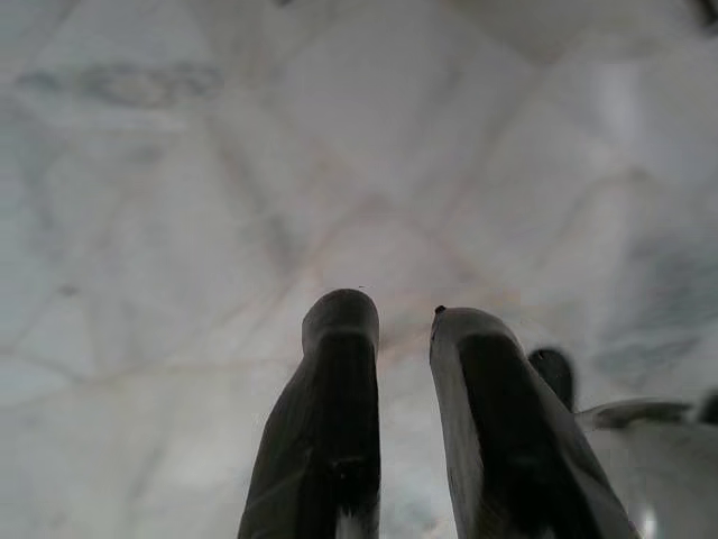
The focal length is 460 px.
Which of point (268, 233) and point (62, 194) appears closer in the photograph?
point (268, 233)

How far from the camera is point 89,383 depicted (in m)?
0.754

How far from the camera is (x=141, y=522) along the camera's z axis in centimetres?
69.5

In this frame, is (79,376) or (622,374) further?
(79,376)

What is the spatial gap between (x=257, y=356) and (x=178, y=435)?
6.98 inches

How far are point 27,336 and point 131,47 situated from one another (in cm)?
54.8

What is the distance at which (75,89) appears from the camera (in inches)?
32.41

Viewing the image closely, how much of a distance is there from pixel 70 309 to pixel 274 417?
0.859 meters

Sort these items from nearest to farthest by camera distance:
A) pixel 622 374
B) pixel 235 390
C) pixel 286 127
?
1. pixel 622 374
2. pixel 235 390
3. pixel 286 127

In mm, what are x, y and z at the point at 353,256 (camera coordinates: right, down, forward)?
(-12, -18, 659)

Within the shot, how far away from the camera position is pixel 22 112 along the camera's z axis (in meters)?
0.836

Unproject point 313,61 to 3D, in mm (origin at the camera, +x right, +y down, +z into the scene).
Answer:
(-84, -358, 775)

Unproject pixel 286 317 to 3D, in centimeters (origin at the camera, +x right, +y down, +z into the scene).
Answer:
(-11.1, 7.1, 66.6)

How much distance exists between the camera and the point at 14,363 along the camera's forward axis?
78.9 centimetres

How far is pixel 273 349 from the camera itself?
66.4cm

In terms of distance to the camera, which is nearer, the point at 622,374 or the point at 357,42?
the point at 622,374

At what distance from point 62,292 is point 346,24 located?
2.237 feet

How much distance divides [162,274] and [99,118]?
32.2 centimetres

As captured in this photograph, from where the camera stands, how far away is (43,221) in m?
0.806

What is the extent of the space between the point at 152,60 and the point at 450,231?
61.8 centimetres

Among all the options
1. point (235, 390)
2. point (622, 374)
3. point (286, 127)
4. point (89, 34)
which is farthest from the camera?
point (89, 34)

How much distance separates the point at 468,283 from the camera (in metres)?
0.631

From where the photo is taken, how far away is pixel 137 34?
2.678ft
